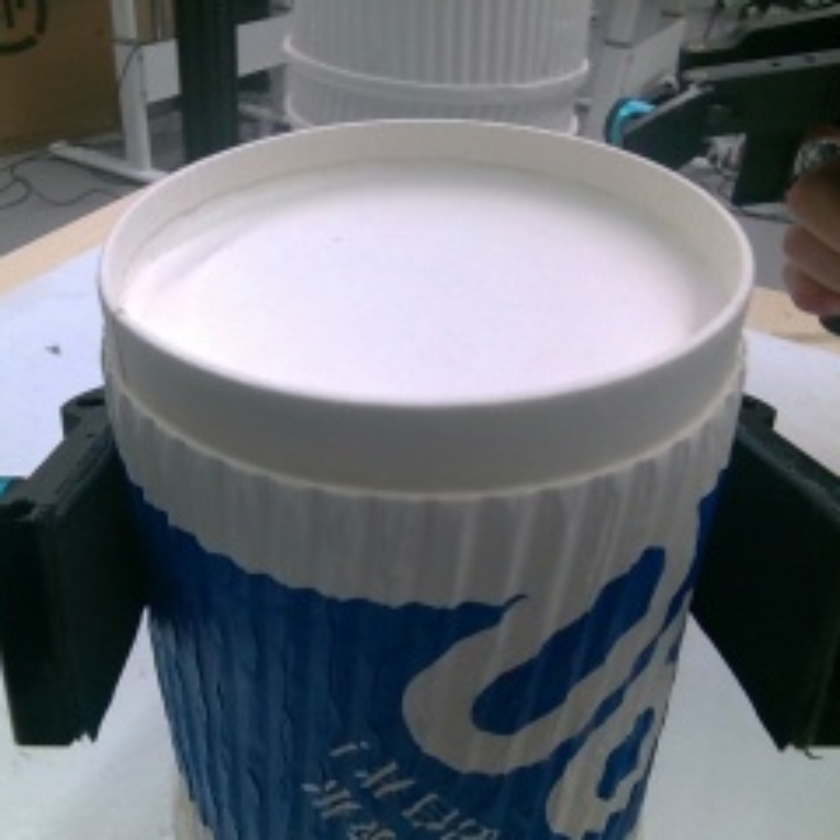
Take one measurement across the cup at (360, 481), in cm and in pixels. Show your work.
Physical span ≈ 5.6 cm
Edges: (131, 481), (715, 481)
Apparent span = 715 − 131 = 584 px
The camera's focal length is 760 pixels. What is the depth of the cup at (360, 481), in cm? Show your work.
Depth = focal length × physical span / apparent span = 760 × 5.6 / 584 = 7.3 cm
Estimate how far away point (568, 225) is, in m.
0.09
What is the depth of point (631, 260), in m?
0.08
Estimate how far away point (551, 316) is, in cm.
7.3
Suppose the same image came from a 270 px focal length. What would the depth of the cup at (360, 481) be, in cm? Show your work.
Depth = focal length × physical span / apparent span = 270 × 5.6 / 584 = 2.6 cm
